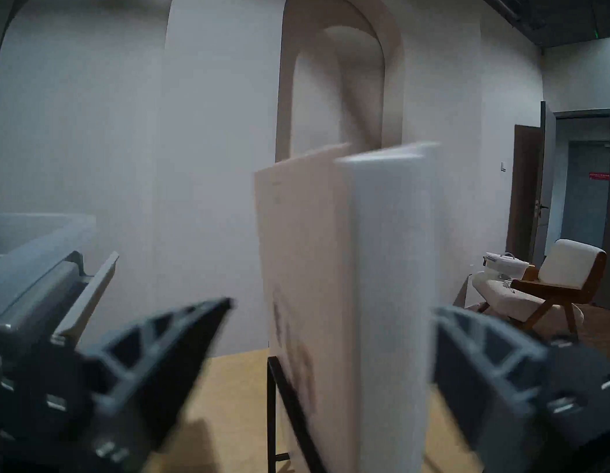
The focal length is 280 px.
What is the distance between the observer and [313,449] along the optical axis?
5.09 inches

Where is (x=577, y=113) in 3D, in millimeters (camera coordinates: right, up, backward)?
(3153, 1390, -2535)

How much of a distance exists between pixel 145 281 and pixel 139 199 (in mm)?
372

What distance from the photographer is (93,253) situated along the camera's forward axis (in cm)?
115.6

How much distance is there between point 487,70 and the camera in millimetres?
2273

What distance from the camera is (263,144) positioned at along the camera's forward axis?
4.061 feet

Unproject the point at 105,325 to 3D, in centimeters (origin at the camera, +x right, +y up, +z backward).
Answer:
(-91.7, -41.4, -121.6)

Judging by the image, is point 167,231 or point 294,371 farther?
point 167,231

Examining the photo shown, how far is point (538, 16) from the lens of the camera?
2410 mm

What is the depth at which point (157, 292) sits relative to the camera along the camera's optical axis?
3.746 feet

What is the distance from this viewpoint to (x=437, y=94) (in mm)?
1695

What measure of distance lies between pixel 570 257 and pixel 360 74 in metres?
1.941

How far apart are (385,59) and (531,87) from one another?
2.451m

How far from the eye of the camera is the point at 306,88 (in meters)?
1.486

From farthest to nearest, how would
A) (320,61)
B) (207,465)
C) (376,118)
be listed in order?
(376,118), (320,61), (207,465)

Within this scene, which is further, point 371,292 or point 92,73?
point 92,73

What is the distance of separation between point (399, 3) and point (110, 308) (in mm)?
2277

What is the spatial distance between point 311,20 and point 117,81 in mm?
1068

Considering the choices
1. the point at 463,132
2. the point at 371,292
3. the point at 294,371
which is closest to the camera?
the point at 371,292

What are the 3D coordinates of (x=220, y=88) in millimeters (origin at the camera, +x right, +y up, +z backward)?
(-358, 611, -1118)

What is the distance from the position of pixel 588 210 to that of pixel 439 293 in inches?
167.56

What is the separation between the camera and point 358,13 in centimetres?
155.1

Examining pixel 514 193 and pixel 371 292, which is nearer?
pixel 371 292
